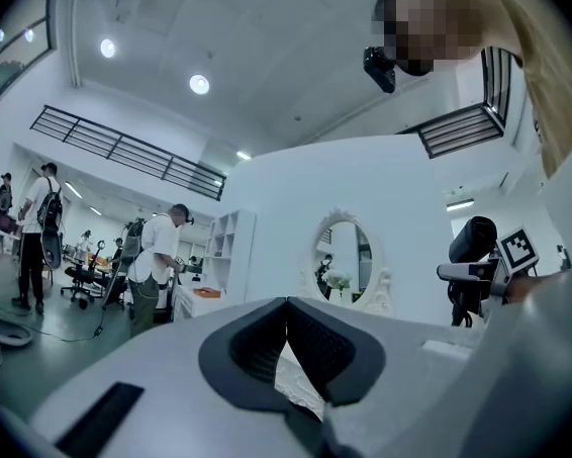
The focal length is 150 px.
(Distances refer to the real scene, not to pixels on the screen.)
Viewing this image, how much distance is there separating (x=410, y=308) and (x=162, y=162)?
511.3 cm

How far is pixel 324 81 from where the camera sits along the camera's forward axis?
3.085 meters

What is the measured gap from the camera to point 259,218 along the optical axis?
1.996 metres

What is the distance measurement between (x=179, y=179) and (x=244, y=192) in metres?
2.243

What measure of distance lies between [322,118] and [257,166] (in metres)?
3.358

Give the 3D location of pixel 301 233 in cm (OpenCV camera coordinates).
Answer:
(14.1, 3.7, 136.5)

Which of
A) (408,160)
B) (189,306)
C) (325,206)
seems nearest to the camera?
(408,160)

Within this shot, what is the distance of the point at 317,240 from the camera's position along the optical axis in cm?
116.3

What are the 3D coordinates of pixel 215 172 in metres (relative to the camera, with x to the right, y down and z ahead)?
(-2.057, -1.634, 4.049)

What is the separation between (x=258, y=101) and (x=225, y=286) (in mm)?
4977

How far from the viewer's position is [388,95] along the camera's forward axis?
9.865ft

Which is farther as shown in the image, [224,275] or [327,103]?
[327,103]

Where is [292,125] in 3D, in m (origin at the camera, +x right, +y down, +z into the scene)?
(0.216, -3.472, 4.494)

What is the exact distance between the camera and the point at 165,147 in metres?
3.279

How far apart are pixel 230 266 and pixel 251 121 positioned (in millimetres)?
4834

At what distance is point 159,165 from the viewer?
3.073 metres

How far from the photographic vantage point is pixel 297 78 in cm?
307.3

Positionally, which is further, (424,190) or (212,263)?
(212,263)

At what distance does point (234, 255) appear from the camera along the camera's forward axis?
1.751 m

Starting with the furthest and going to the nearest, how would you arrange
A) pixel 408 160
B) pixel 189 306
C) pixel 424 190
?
pixel 189 306 > pixel 408 160 > pixel 424 190

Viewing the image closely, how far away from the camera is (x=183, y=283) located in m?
2.557

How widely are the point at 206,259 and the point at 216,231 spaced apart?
0.493m
